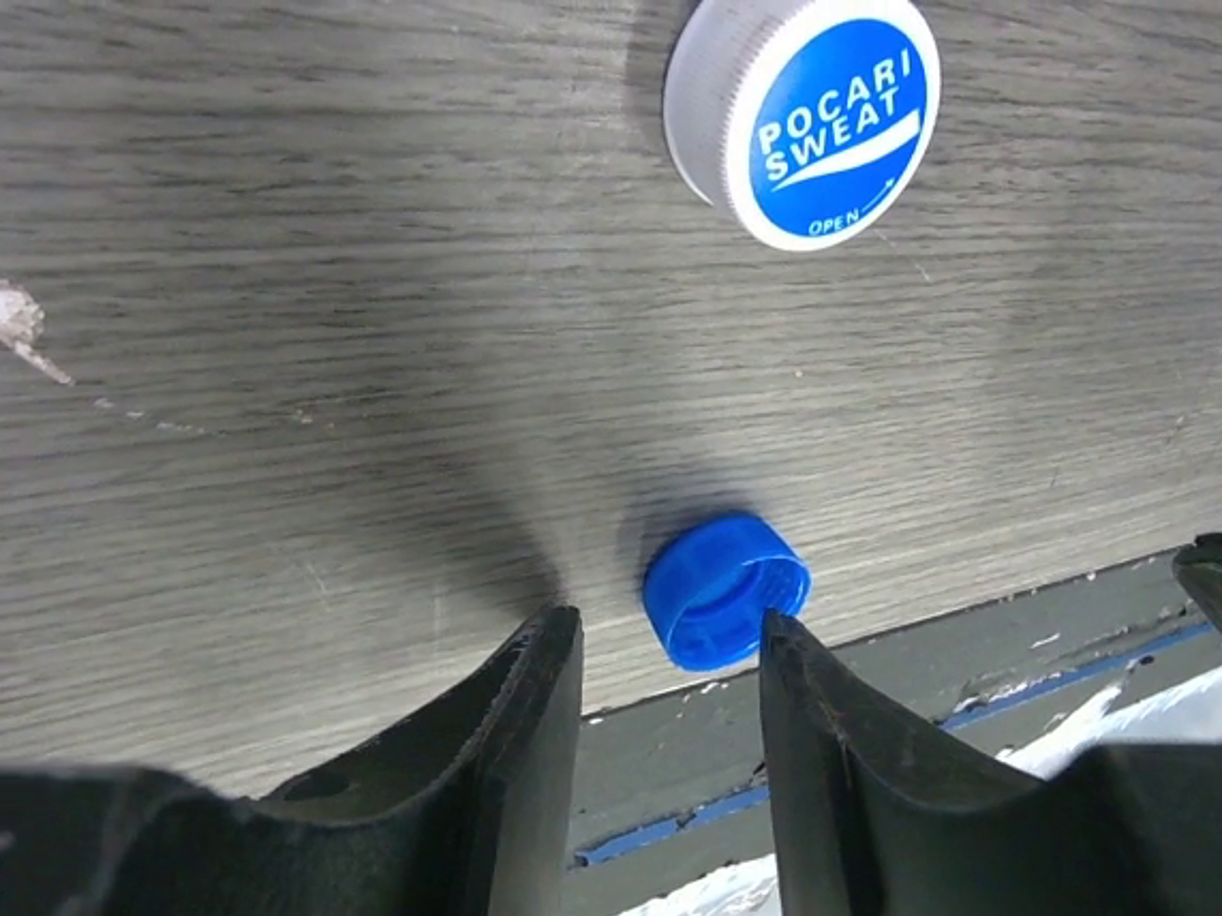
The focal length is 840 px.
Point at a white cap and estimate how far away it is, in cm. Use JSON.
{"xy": [801, 101], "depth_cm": 9.0}
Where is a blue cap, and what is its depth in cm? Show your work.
Pixel: (711, 587)
Endpoints: (662, 642), (778, 537)
Apparent size = √((778 - 662)² + (642 - 537)²) = 156 px
Actual size ≈ 2.8 cm
Depth = focal length × actual size / apparent size = 840 × 2.8 / 156 = 15.1 cm
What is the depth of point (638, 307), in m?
0.116
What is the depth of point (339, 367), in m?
0.102
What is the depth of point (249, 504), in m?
0.109
